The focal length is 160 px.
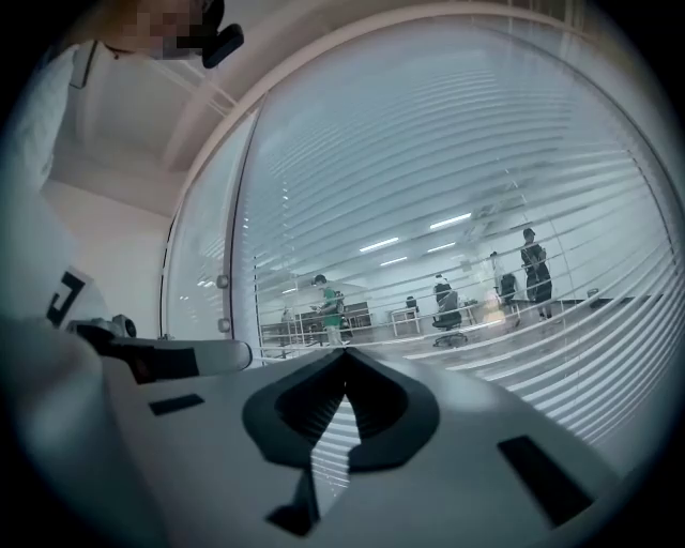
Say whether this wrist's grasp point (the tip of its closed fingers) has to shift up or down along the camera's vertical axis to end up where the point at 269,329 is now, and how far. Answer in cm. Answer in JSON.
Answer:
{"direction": "down", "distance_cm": 4.9}

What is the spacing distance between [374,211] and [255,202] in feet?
0.969

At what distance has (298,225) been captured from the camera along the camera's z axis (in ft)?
0.856

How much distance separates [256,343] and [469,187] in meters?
0.405

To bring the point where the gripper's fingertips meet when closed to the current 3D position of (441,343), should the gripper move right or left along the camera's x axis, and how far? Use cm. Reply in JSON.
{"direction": "right", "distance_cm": 11.0}

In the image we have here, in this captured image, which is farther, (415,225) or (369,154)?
(369,154)

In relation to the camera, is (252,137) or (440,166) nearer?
(440,166)

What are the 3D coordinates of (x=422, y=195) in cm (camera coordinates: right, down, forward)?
(9.7, -9.3, 17.6)

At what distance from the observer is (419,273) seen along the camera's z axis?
16.8 cm

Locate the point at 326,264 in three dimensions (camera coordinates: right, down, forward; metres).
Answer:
(-0.023, -0.008, 0.224)

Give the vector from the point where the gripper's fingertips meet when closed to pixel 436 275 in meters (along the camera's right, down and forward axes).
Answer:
(0.107, -0.048, 0.054)

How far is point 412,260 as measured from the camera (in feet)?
0.569

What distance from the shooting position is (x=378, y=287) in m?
0.188

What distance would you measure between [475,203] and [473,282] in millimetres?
90

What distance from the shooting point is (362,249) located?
20.2cm

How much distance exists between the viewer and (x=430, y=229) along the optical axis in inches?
6.56

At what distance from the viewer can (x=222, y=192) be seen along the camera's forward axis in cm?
49.3

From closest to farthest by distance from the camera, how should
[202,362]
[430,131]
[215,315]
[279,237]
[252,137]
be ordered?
[202,362], [430,131], [279,237], [215,315], [252,137]

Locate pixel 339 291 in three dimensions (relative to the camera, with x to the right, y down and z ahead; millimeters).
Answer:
(-4, 27, 210)

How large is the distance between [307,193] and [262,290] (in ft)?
0.635

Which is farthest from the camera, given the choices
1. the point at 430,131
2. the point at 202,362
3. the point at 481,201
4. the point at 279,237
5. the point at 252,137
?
the point at 252,137

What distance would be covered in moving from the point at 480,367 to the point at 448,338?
4.6cm

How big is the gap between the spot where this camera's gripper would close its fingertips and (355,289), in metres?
0.101

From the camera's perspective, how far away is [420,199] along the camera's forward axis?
0.580ft

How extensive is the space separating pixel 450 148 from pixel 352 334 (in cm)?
28.2

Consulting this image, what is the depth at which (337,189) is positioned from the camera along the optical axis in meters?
0.235

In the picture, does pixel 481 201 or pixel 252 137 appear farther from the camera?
pixel 252 137
